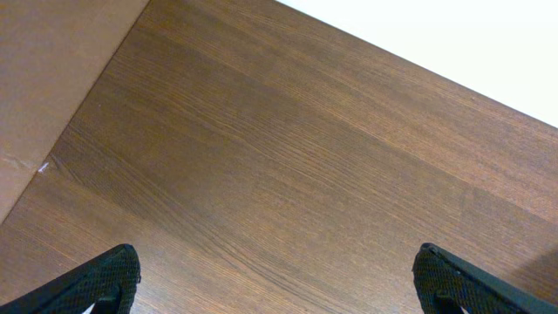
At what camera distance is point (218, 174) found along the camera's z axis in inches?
17.32

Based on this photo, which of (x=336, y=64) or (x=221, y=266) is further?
(x=336, y=64)

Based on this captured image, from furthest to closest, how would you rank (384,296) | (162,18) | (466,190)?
(162,18) > (466,190) > (384,296)

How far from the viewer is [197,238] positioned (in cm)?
42.3

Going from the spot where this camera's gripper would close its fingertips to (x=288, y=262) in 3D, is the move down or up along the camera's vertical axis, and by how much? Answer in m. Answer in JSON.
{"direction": "down", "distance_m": 0.121}

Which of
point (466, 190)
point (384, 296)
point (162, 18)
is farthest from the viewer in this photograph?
point (162, 18)

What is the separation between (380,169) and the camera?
442mm

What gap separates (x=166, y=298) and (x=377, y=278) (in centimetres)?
30.9

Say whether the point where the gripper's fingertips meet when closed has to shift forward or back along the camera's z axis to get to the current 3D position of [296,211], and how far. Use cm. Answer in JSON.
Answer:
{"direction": "forward", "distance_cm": 33.5}

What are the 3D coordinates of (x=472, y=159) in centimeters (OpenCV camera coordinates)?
(30.6, 0.2, 44.6)

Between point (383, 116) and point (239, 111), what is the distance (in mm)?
233

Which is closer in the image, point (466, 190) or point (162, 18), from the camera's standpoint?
point (466, 190)

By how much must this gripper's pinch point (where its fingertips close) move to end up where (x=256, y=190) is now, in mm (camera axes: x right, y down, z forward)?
(-35, 16, 340)

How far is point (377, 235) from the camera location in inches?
16.70

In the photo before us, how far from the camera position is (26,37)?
0.48 metres

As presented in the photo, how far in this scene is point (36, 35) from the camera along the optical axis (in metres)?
0.48

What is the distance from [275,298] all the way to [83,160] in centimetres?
36.7

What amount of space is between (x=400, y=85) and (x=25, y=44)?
63.7 cm

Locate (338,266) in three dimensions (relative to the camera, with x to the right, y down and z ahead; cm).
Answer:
(8.6, 16.0, 41.6)

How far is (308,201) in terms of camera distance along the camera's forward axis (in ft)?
1.42

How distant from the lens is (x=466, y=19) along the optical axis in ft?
1.53

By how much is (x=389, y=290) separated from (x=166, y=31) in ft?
1.80

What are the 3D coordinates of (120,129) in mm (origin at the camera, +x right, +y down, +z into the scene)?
(-256, -46, 453)

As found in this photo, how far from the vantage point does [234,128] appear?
45.3 centimetres

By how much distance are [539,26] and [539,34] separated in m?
0.01

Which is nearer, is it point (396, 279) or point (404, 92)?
point (396, 279)

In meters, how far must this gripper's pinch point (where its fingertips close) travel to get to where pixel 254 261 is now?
0.34
